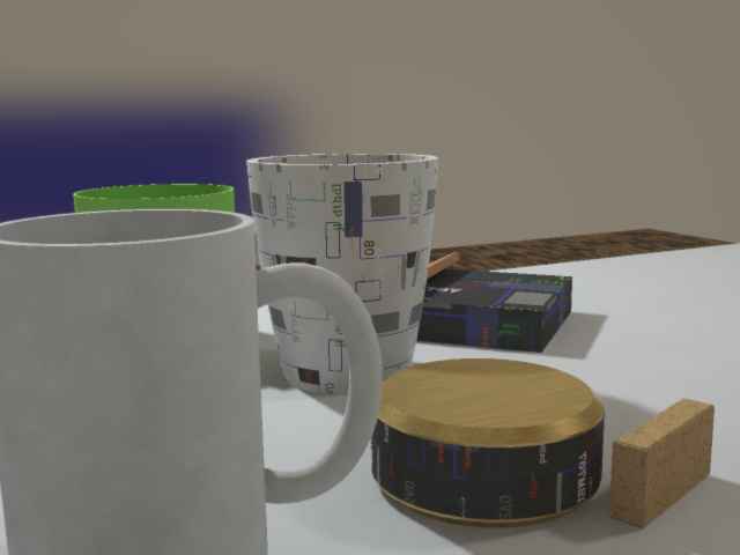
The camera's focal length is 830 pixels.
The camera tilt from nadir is 79°.
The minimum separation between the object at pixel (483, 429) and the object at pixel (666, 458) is 0.8 centimeters.
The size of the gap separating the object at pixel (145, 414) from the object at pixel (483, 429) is 2.4 centimeters.
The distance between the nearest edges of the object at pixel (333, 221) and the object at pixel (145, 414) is 12.1 centimeters.
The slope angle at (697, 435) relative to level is 90°.
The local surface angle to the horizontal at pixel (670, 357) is 0°.
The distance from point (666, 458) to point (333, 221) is 17.5 centimeters.
